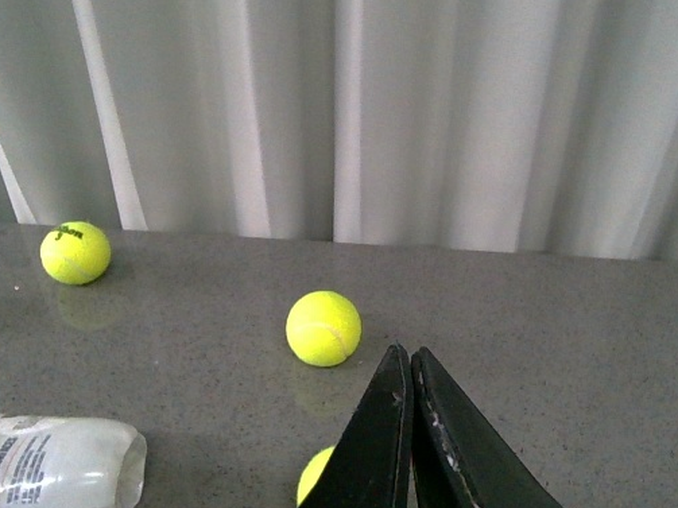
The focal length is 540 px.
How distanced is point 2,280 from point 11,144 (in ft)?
0.547

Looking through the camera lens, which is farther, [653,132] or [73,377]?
[653,132]

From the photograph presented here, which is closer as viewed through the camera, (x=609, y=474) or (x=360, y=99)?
(x=609, y=474)

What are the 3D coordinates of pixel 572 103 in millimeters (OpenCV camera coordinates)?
(269, -174, 605)

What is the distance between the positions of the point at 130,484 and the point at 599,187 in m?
0.591

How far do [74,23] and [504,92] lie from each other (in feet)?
1.592

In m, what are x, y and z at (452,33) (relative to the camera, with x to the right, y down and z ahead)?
(0.122, -0.238, 0.566)

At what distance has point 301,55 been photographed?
0.591m

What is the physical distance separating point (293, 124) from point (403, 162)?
13.8 centimetres

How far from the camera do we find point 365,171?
2.064 feet

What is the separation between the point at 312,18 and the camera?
0.571 m

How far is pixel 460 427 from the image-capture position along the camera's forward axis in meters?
0.076

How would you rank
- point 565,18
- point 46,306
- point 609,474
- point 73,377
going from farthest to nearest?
point 46,306 → point 565,18 → point 73,377 → point 609,474

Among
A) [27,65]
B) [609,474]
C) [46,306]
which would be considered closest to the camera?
[609,474]

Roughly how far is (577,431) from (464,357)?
0.382 ft

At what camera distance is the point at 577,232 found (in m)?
0.694

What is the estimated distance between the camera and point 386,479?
68 millimetres

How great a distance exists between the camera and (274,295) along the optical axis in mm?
594

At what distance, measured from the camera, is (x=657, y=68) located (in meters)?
0.551

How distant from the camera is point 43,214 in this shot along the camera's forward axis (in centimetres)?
72.1

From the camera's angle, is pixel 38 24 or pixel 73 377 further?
pixel 38 24

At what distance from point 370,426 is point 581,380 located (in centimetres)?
47.4

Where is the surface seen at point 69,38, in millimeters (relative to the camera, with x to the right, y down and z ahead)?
(-306, -245, 607)
